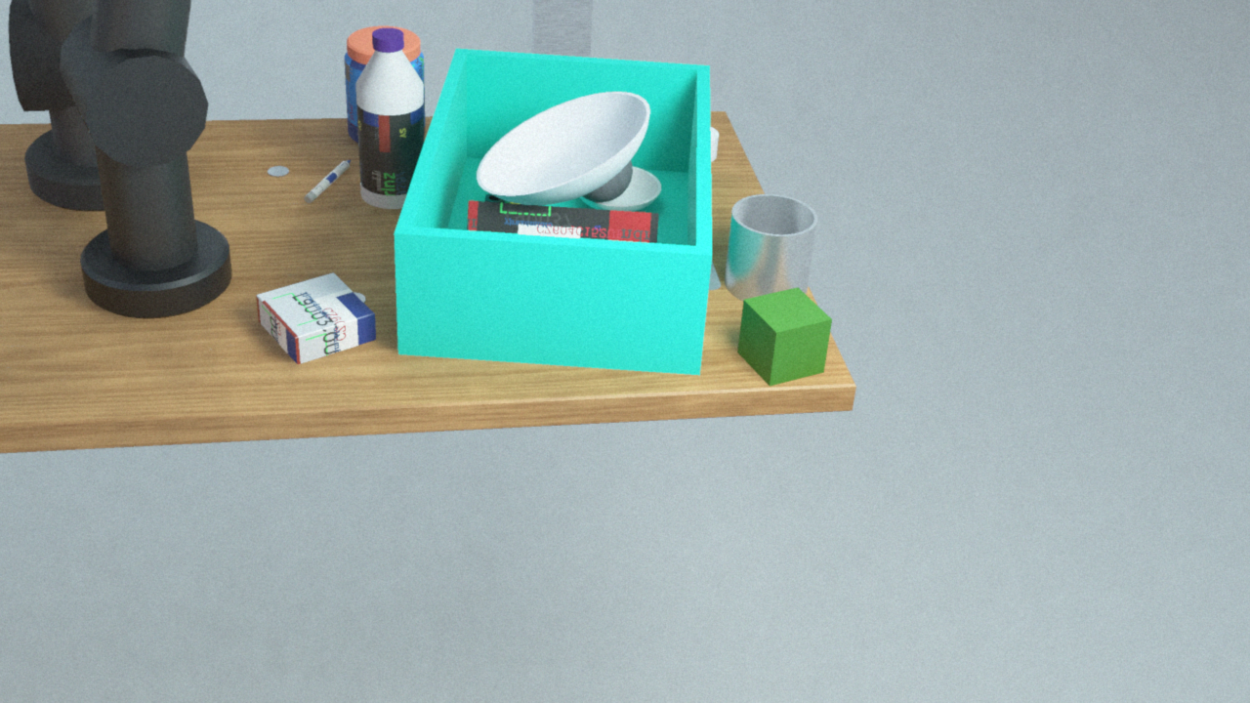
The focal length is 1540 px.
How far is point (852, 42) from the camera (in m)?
4.25
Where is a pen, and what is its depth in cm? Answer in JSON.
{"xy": [327, 182], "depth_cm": 155.2}
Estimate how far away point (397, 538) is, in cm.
245.7
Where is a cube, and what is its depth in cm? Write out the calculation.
Position in the image: (784, 336)
Opposite edges: (738, 347), (830, 325)
Span in the image = √((830 - 738)² + (347 - 325)²) = 95 px
True span ≈ 8.4 cm
Depth = focal length · true span / span in the image = 1540 · 8.4 / 95 = 136.2 cm
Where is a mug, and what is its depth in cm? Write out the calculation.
Position in the image: (769, 253)
Opposite edges: (729, 244), (811, 253)
Span in the image = √((811 - 729)² + (253 - 244)²) = 82 px
True span ≈ 7.5 cm
Depth = focal length · true span / span in the image = 1540 · 7.5 / 82 = 140.9 cm
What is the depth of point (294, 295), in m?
1.34
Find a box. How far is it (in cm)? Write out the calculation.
Position in the image: (315, 317)
Opposite edges: (269, 332), (364, 304)
Span in the image = √((364 - 269)² + (332 - 304)²) = 99 px
True span ≈ 8.4 cm
Depth = focal length · true span / span in the image = 1540 · 8.4 / 99 = 130.7 cm
